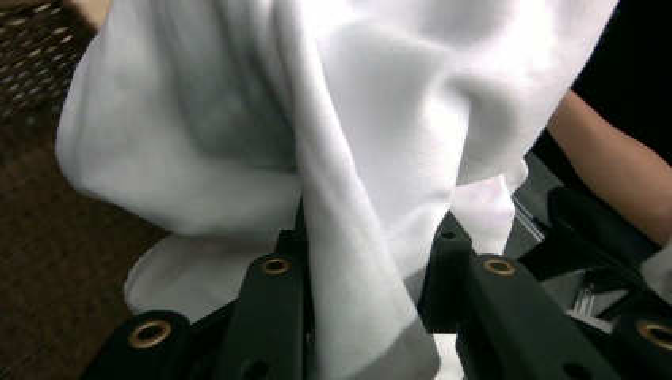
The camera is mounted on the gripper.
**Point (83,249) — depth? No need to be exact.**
Around 12 in.

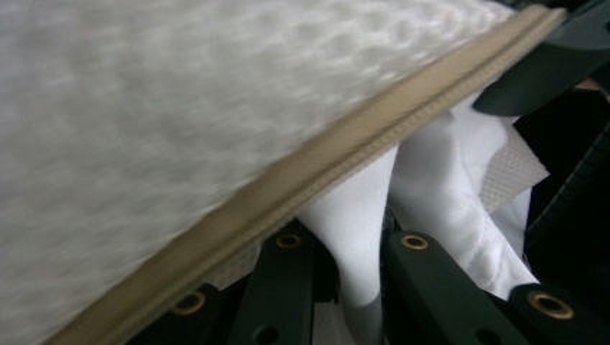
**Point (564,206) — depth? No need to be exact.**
Around 10 in.

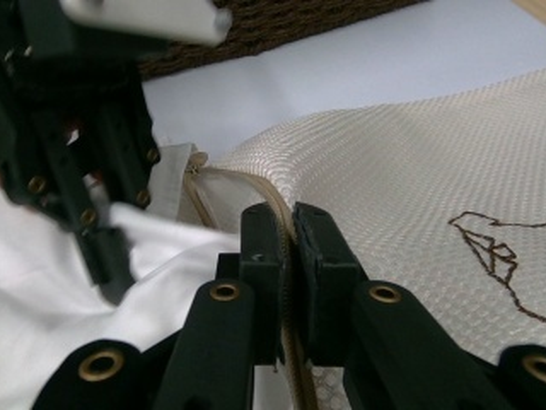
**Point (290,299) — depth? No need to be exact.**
Around 3 in.

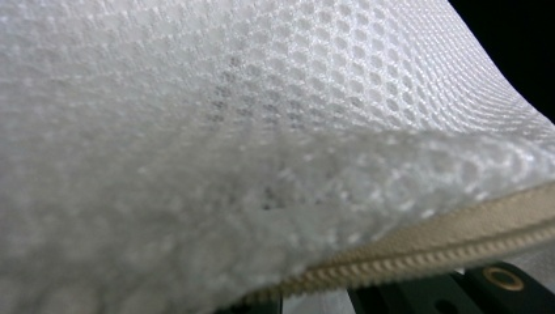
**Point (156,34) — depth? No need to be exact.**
Around 4 in.

